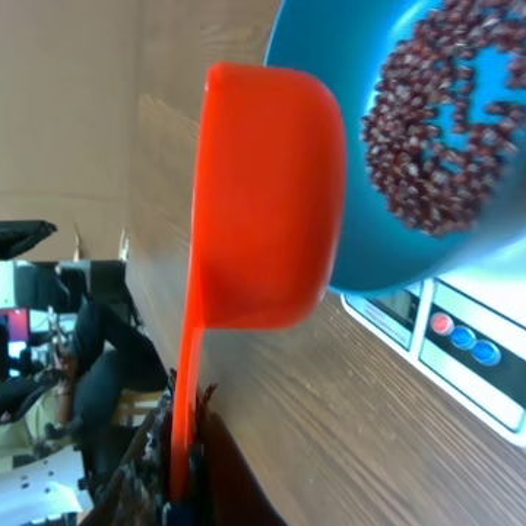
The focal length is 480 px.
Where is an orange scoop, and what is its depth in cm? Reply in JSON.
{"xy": [269, 181], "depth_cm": 9.2}
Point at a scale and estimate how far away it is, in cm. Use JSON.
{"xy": [494, 326], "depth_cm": 23.2}
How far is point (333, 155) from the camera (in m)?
0.095
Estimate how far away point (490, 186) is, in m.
0.205
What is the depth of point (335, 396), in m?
0.385
